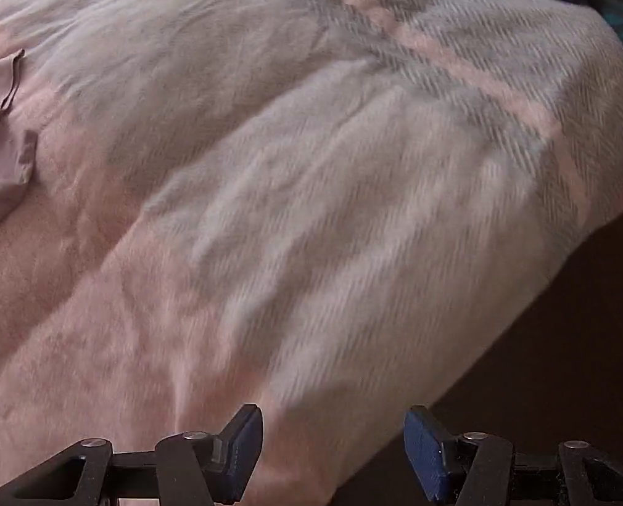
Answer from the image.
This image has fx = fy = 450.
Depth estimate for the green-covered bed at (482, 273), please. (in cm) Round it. no green-covered bed visible
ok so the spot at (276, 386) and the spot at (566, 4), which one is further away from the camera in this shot the spot at (566, 4)
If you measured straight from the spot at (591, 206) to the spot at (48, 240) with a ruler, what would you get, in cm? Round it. 42cm
